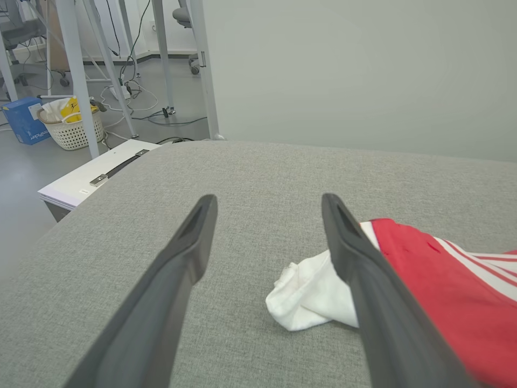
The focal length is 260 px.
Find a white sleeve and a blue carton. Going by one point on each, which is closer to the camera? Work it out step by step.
White sleeve: pixel (310, 298), depth ~ 18.3 cm
Blue carton: pixel (20, 109), depth ~ 121.5 cm
Comparison: 18.3 < 121.5
Closer: white sleeve
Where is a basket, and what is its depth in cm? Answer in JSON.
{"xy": [68, 135], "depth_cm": 120.4}
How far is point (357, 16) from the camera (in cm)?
49.2
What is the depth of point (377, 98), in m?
0.570
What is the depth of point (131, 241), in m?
0.265
